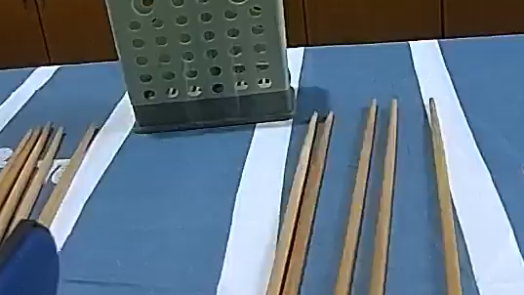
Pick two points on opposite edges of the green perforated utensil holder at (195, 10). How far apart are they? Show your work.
Actual size ≈ 12.7 cm
Edges: (113, 35), (283, 19)
Apparent size = √((283 - 113)² + (35 - 19)²) = 171 px
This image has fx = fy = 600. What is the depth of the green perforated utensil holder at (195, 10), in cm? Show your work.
Distance from the camera = focal length × actual size / apparent size = 600 × 12.7 / 171 = 44.6 cm
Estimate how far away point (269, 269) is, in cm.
30.4
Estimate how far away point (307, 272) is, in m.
0.299
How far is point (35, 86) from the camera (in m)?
0.565
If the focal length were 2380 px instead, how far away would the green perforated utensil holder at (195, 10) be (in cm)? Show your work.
Distance from the camera = focal length × actual size / apparent size = 2380 × 12.7 / 171 = 176.8 cm
